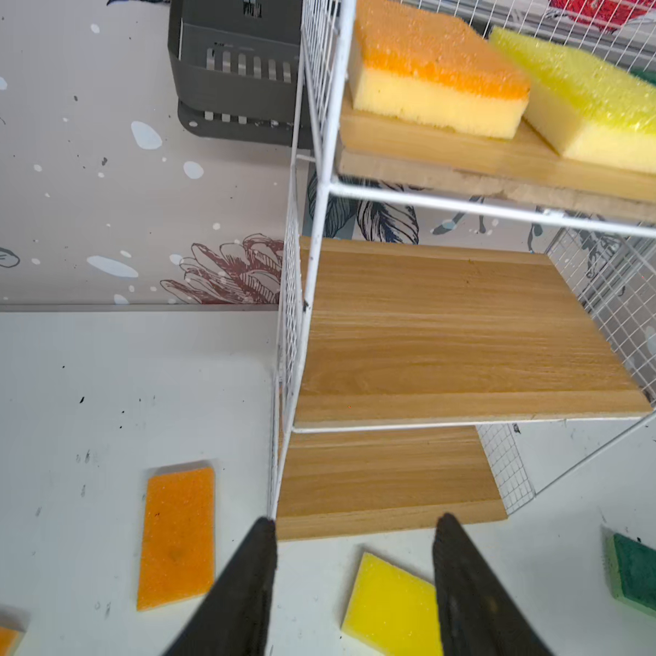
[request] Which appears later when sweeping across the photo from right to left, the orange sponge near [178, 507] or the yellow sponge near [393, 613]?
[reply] the orange sponge
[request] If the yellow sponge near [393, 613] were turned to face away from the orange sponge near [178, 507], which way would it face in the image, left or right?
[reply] right
